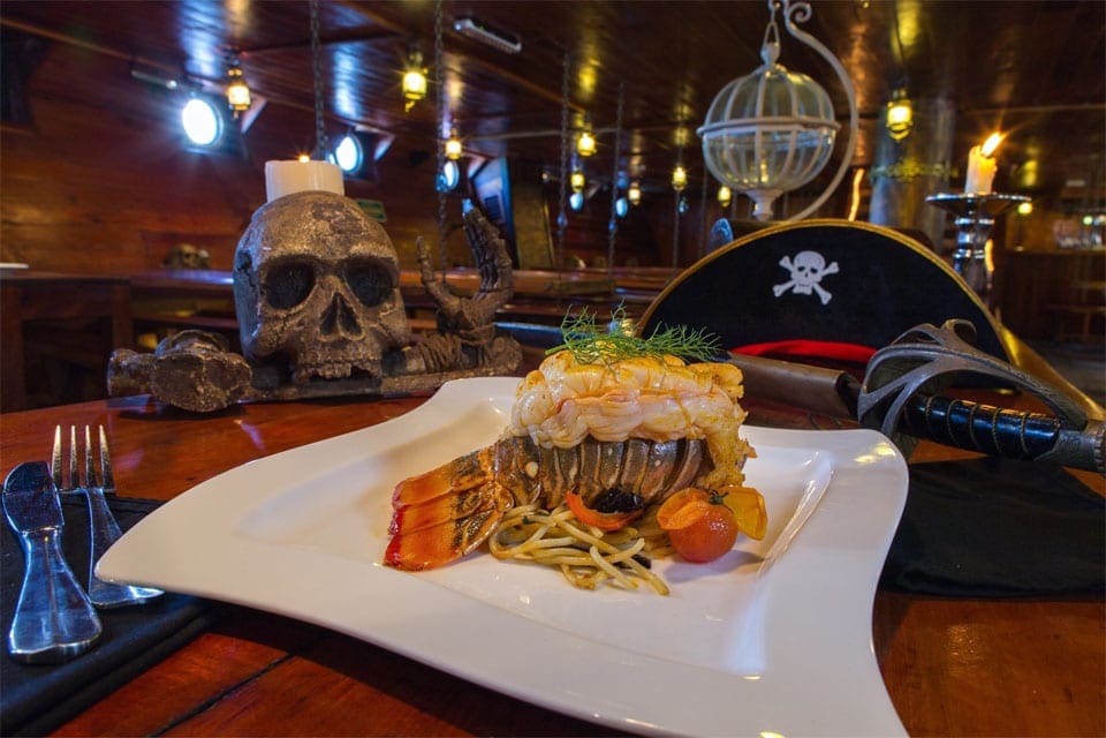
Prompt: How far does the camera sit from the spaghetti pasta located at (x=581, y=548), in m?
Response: 0.449 m

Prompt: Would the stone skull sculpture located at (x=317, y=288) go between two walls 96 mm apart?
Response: No

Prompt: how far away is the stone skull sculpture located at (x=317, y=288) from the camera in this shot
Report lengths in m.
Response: 0.722 m

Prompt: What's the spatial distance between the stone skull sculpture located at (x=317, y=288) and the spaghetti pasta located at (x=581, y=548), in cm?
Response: 39.8 cm

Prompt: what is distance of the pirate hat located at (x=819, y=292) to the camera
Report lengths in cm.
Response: 78.9 cm

